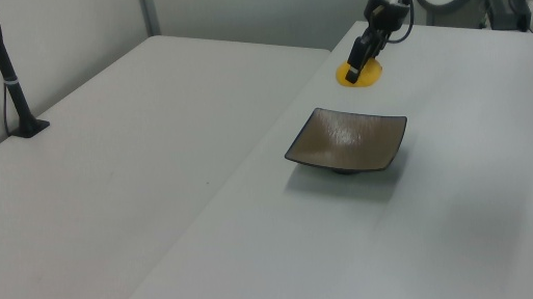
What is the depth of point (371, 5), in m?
1.128
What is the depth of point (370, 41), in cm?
115.2
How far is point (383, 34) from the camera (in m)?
1.187
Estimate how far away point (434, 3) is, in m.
0.971
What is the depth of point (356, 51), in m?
1.149
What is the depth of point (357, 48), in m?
1.143
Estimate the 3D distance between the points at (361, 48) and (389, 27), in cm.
6.2
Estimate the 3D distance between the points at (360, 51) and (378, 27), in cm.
5.3
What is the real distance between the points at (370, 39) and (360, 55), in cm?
3.5
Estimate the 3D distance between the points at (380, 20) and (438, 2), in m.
0.178
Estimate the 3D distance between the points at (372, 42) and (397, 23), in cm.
5.6
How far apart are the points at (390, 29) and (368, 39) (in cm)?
4.3
